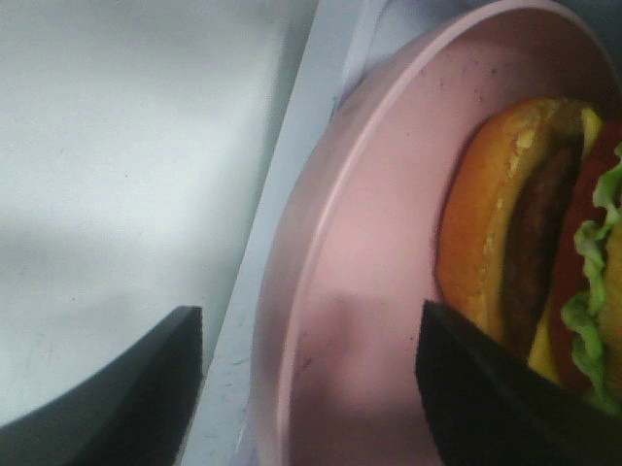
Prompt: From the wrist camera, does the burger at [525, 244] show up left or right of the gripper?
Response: right

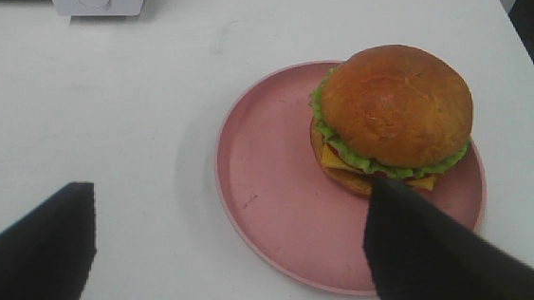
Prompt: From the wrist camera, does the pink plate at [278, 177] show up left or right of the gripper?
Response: right

